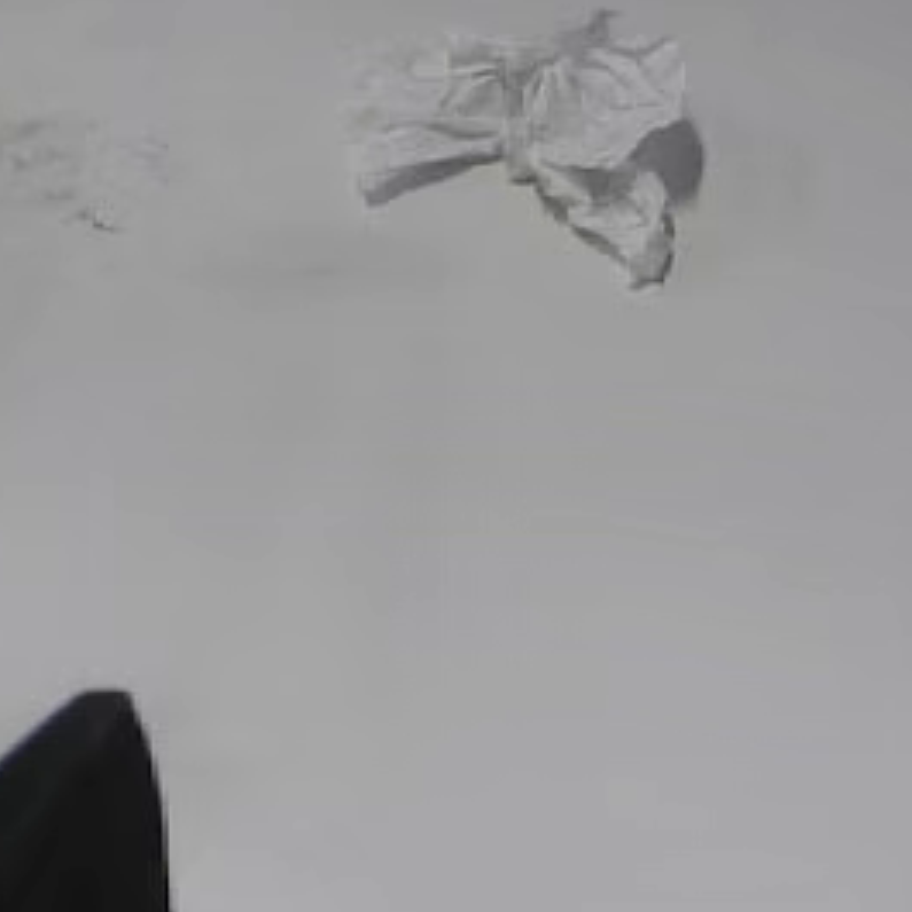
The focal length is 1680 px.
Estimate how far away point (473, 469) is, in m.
0.395
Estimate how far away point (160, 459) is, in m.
0.388
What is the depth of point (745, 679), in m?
0.365
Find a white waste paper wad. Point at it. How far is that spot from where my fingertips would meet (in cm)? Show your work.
Where the fingertips would meet: at (600, 821), depth ≈ 12.1 cm
White waste paper wad: at (576, 101), depth ≈ 47.4 cm
Forward = object depth − fingertip depth = 47.4 − 12.1 = 35.3 cm
Right of the fingertips ≈ -1.0 cm
Down from the fingertips ≈ -12.8 cm
Straight-line distance = √(forward² + right² + down²) = √(35.3² + (-1.0)² + (-12.8)²) = 37.6 cm
